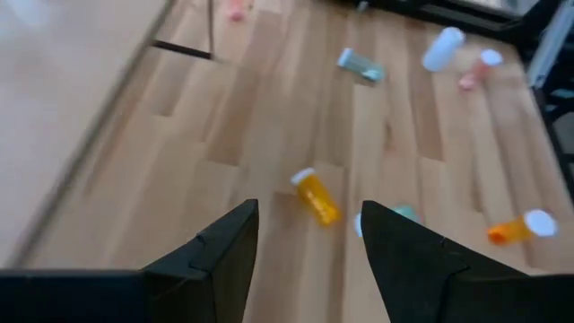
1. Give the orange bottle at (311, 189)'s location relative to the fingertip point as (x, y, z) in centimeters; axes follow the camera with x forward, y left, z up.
20.8, -1.5, -0.9
